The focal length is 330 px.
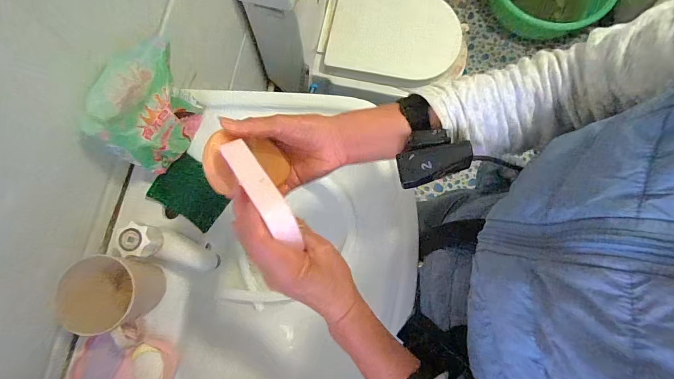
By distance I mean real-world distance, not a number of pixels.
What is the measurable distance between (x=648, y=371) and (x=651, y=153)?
10.5cm

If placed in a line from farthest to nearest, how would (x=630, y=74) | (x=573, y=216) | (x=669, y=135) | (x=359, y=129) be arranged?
(x=359, y=129) > (x=630, y=74) > (x=573, y=216) > (x=669, y=135)

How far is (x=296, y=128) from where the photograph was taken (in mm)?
334

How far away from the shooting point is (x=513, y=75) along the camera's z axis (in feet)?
1.00

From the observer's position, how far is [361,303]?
310mm

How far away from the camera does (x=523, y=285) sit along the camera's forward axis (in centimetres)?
21.7

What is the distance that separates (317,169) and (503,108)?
0.19 meters

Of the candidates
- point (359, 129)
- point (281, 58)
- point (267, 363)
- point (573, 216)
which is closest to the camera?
point (573, 216)

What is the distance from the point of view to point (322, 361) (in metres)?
0.55

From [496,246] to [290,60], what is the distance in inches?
39.88

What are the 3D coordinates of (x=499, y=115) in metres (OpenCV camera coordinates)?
(0.155, -0.071, 0.314)

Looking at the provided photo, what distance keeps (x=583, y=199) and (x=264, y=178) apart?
0.744 ft

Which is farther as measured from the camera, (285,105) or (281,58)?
(281,58)

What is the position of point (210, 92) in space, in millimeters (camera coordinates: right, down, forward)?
(-211, -162, 551)

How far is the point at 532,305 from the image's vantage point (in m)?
0.21

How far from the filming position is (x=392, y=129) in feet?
1.09

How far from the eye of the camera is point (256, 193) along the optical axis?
0.27m

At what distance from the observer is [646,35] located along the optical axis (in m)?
0.24

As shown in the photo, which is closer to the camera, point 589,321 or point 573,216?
point 589,321

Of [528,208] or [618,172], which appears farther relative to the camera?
[528,208]

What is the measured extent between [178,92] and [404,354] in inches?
17.78

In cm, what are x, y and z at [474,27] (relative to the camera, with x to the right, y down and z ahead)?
(68.8, -80.5, 164.5)

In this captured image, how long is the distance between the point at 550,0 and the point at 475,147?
1.80 meters
